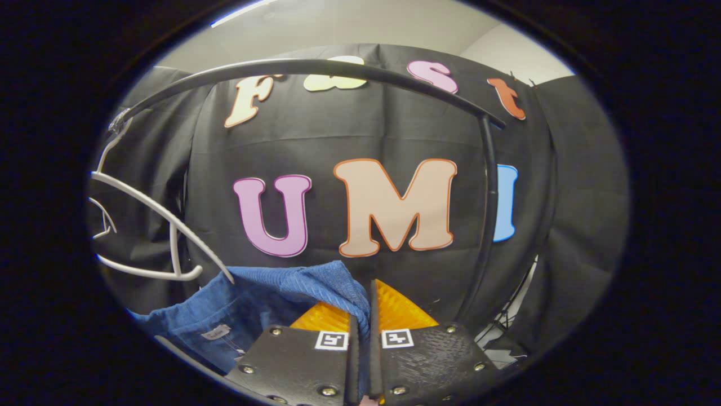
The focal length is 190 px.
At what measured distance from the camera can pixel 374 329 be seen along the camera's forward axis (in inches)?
2.79

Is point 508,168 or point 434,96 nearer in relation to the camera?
point 434,96

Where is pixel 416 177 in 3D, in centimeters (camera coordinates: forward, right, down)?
(48.4, 15.3, -9.3)

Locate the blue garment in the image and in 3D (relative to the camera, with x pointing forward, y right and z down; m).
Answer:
(265, 299), at (0.125, -0.086, 0.092)

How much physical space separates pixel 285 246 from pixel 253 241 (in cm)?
13.3

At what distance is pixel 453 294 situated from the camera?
0.520 meters

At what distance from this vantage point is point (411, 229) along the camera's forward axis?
50.4 centimetres

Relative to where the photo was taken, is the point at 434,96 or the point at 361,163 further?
the point at 361,163

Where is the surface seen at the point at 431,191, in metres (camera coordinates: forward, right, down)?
(0.485, 0.198, -0.051)

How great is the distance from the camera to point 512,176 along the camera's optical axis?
1.556ft

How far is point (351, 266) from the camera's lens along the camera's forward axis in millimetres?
523

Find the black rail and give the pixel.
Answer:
(338, 67)

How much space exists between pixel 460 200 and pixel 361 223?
315mm

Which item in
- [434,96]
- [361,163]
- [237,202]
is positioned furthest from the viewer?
[237,202]

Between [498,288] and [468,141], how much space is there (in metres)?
0.661

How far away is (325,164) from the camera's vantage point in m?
0.503

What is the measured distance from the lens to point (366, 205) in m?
0.492

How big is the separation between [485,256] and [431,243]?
1.036 feet

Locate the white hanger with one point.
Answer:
[174,248]

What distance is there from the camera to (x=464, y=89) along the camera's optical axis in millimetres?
476
